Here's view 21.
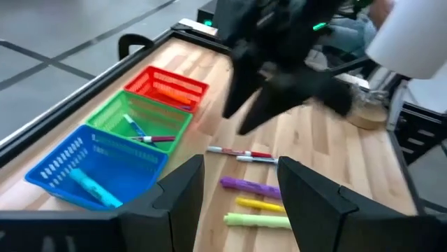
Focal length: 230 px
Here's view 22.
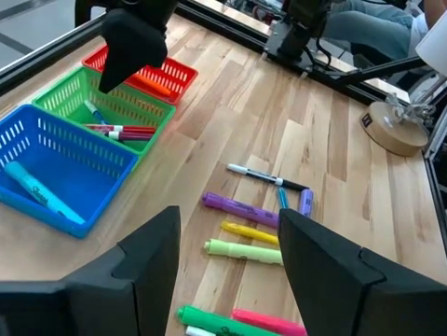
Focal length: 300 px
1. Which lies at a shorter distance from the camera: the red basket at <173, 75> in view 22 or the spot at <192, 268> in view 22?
The spot at <192, 268> in view 22.
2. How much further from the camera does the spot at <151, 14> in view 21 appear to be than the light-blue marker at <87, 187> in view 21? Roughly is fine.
Approx. 2.70 m.
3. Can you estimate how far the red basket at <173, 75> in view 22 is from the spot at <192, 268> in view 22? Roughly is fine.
Approx. 0.33 m.
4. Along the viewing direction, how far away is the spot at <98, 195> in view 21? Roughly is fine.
Approx. 0.33 m.
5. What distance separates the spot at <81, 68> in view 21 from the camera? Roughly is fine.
Approx. 1.88 m.
